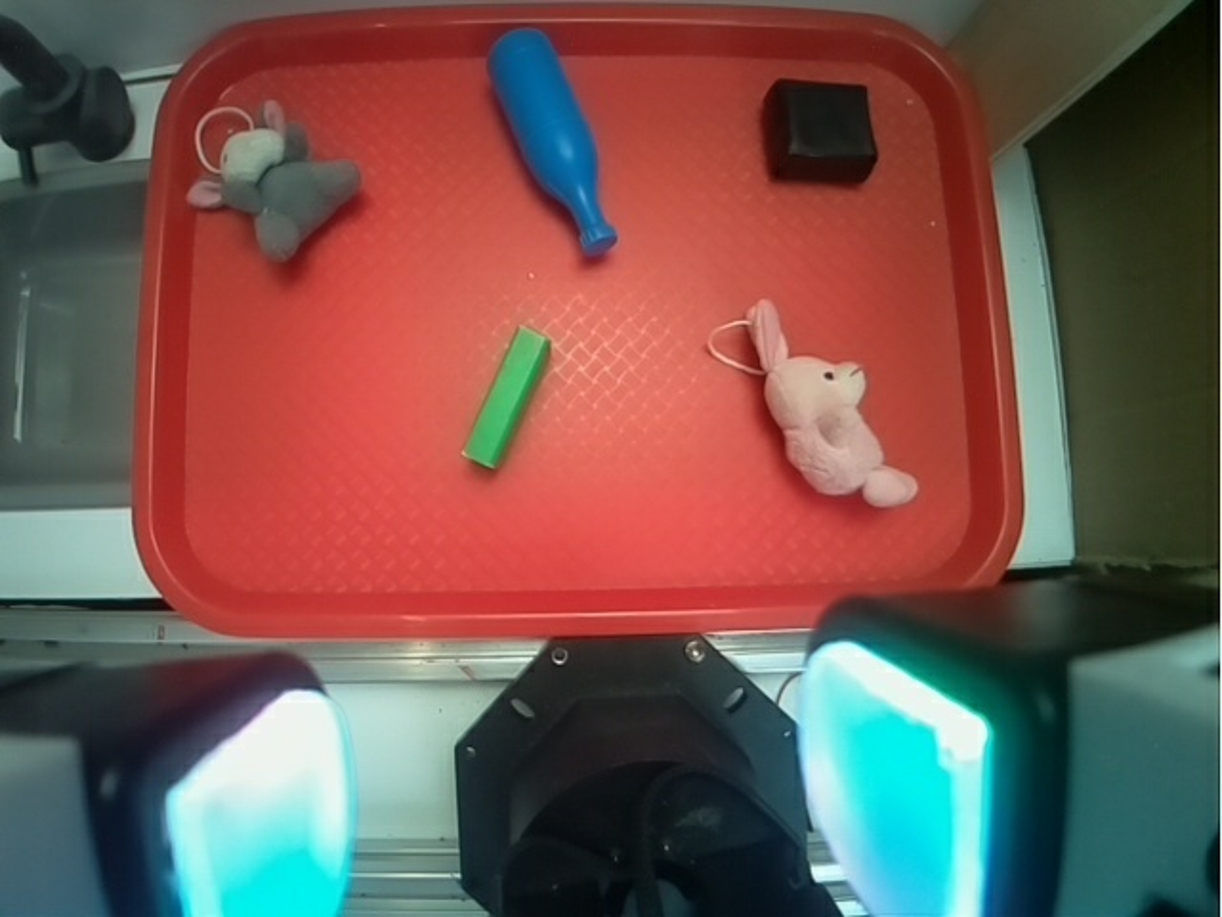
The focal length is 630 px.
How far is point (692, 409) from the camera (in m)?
0.286
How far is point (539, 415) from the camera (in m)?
0.283
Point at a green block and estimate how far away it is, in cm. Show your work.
Position in the image: (506, 396)
Endpoints: (478, 465), (538, 333)
Apparent size = √((538 - 478)² + (465 - 333)²) = 145 px
True size ≈ 6.0 cm
Depth = focal length × true size / apparent size = 630 × 6.0 / 145 = 26.1 cm
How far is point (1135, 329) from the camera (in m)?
0.261
